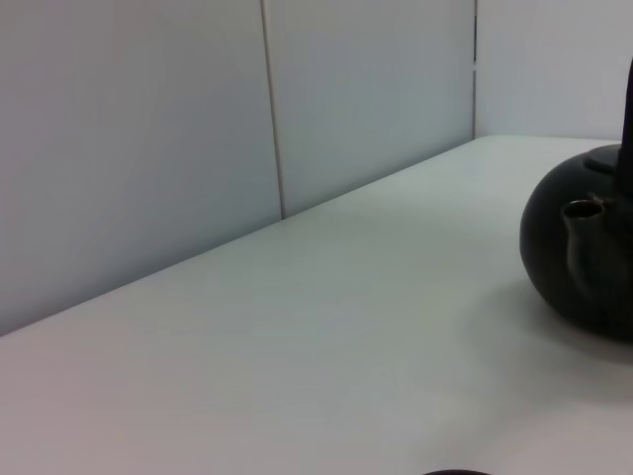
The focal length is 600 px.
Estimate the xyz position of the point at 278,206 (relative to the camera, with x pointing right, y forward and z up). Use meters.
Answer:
(-0.029, 0.564, 0.031)

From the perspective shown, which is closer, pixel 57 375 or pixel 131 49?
pixel 57 375

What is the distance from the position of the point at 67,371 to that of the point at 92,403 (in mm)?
42

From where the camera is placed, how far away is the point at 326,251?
1.564 ft

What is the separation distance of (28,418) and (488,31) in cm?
72.3

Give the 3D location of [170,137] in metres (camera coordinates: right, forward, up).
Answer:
(-0.106, 0.459, 0.078)

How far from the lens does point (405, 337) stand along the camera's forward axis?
1.108 ft

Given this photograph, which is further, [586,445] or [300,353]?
[300,353]

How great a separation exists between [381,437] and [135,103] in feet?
0.965

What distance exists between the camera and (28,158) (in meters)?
0.383

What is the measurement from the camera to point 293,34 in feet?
1.772

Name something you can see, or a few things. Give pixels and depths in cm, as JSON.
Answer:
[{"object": "pale panelled wall", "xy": [197, 129], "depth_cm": 47.7}, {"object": "teapot", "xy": [584, 247], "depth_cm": 25.8}]

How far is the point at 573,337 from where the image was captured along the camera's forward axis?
12.72 inches

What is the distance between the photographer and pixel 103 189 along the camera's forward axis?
0.426 metres

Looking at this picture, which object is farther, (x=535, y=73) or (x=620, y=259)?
(x=535, y=73)

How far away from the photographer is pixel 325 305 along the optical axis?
0.386 meters

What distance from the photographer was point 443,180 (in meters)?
0.647

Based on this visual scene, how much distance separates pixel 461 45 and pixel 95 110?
52.9 centimetres
